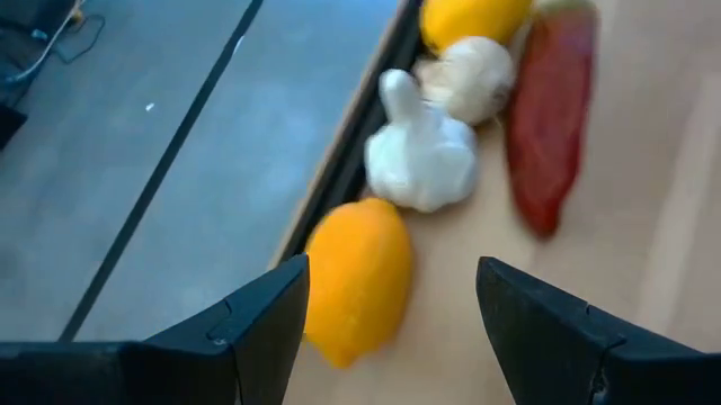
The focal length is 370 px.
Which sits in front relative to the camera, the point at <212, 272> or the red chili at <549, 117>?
red chili at <549, 117>

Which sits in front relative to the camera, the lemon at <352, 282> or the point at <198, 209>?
lemon at <352, 282>

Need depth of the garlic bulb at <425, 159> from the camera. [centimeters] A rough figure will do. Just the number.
17

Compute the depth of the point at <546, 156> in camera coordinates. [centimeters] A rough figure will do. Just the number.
17

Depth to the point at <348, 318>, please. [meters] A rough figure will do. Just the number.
0.15

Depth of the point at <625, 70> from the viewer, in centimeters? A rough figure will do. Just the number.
19

